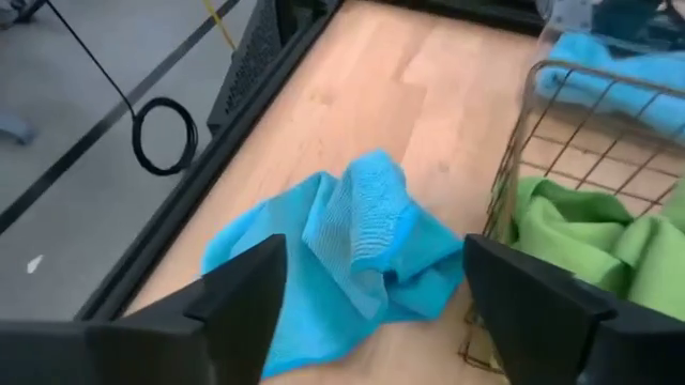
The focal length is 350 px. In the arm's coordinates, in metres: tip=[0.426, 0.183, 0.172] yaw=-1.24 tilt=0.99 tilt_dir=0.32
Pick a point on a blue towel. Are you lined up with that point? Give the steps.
Blue towel: at (377, 273)
Spot straight below the gripper: (357, 365)
Error right in the picture ≈ 0.012 m
Error up in the picture ≈ 0.049 m
Picture right, in the arm's axes = (cos(yaw), sin(yaw)) = (cos(-1.24), sin(-1.24)) = (0.325, -0.946)
Picture up, in the arm's axes = (-sin(yaw), cos(yaw)) = (0.946, 0.325)
Move = error right · picture right + error up · picture up = 0.012 · (0.325, -0.946) + 0.049 · (0.946, 0.325) = (0.050, 0.005) m
Target = tip + move = (0.426, 0.183) + (0.050, 0.005) = (0.476, 0.188) m
Length of the move = √(0.050² + 0.005²) = 0.050 m
Lined up (within 0.02 m)? 0.050 ≥ 0.02, so no
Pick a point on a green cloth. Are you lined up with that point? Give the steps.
Green cloth: at (576, 229)
Spot straight below the gripper: (357, 365)
Error right in the picture ≈ 0.145 m
Error up in the picture ≈ 0.070 m
Picture right, in the arm's axes = (cos(yaw), sin(yaw)) = (cos(-1.24), sin(-1.24)) = (0.325, -0.946)
Picture up, in the arm's axes = (-sin(yaw), cos(yaw)) = (0.946, 0.325)
Move = error right · picture right + error up · picture up = 0.145 · (0.325, -0.946) + 0.070 · (0.946, 0.325) = (0.113, -0.114) m
Target = tip + move = (0.426, 0.183) + (0.113, -0.114) = (0.539, 0.069) m
Length of the move = √(0.113² + (-0.114)²) = 0.161 m
Lined up (within 0.02 m)? 0.161 ≥ 0.02, so no
